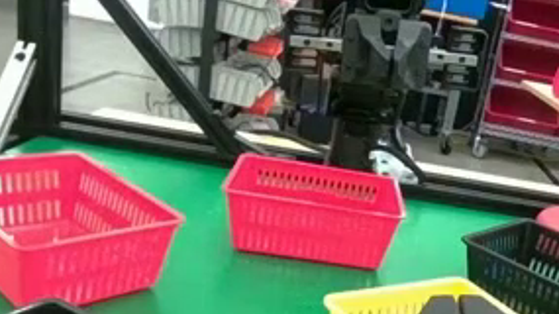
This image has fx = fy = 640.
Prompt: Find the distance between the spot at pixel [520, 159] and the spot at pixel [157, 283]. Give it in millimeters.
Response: 4178 mm

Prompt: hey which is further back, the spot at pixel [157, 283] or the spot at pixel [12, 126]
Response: the spot at pixel [12, 126]

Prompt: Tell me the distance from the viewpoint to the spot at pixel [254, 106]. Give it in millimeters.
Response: 2988 mm

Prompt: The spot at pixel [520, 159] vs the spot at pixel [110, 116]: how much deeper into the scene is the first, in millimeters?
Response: 3423 mm

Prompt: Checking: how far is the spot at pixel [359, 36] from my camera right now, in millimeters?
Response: 556 mm

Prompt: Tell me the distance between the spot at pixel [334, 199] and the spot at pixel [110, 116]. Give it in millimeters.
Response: 344 mm

